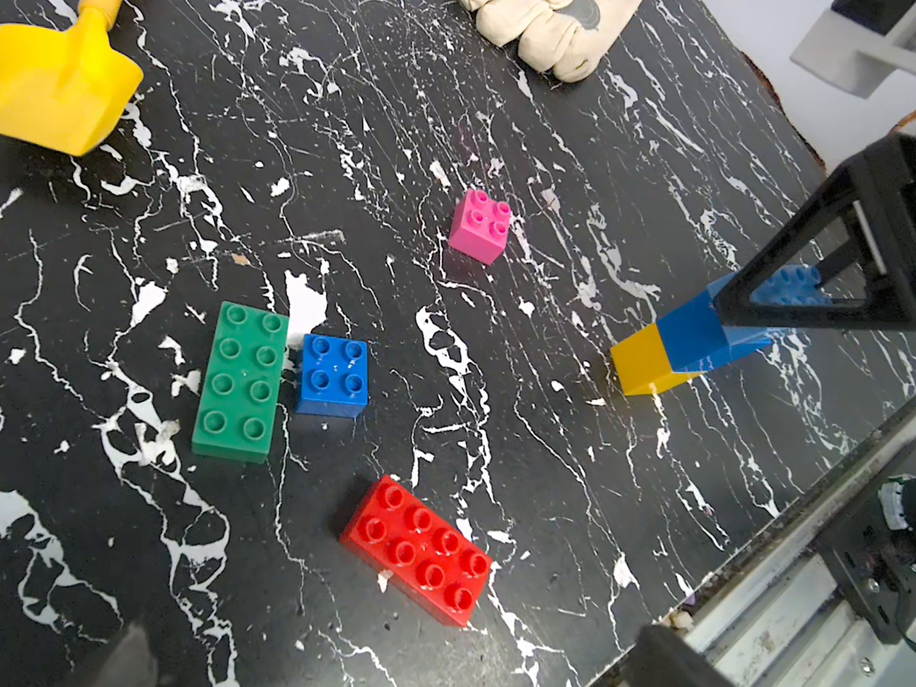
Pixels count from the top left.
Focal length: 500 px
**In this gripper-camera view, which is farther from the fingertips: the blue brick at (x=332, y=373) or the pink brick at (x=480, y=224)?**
the pink brick

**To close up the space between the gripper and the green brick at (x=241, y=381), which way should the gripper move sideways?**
left

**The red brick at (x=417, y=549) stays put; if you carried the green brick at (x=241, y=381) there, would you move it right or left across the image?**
right

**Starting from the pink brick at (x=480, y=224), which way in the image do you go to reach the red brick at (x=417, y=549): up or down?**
down

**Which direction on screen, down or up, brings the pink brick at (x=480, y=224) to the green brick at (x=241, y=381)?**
down

